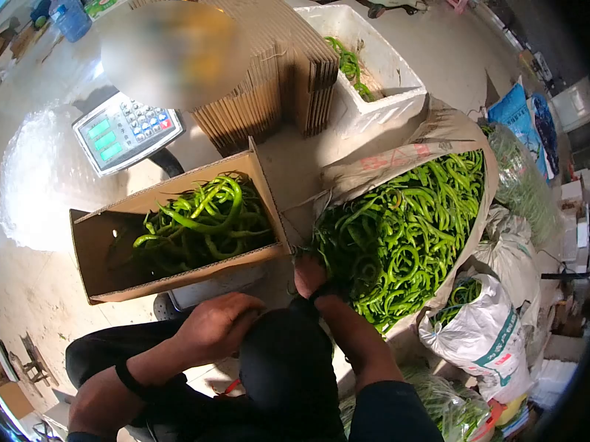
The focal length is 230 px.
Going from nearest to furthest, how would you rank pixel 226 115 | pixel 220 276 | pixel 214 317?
pixel 214 317 < pixel 226 115 < pixel 220 276

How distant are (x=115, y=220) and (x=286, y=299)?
53.6cm

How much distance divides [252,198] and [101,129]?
37.7 cm

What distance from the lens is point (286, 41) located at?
336 mm

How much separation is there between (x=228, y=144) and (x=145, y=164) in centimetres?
33.4

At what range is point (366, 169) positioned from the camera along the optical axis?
658mm

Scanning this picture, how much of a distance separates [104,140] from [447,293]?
1160 mm

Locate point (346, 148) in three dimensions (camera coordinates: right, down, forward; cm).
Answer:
(19.2, -25.9, 77.7)

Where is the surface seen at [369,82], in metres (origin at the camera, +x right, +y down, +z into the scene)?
(0.342, -0.587, 0.814)

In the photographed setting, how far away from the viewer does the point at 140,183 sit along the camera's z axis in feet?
2.166

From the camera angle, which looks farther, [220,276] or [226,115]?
[220,276]

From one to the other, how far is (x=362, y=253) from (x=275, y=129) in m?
0.468

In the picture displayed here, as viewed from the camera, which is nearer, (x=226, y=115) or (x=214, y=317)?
(x=214, y=317)

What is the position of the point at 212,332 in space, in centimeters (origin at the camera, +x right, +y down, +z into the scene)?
(-9.1, 13.1, 22.7)

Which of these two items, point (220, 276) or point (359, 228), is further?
point (359, 228)

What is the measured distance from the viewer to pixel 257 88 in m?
0.425

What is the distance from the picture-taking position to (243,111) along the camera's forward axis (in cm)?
48.3

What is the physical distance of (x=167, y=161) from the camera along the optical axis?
57.7cm

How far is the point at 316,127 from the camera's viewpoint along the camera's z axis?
681mm

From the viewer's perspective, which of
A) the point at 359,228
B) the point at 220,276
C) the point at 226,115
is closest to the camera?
the point at 226,115

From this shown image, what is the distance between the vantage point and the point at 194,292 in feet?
1.878

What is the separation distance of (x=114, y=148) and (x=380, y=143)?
2.821 ft

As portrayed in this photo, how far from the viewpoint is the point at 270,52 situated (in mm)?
337
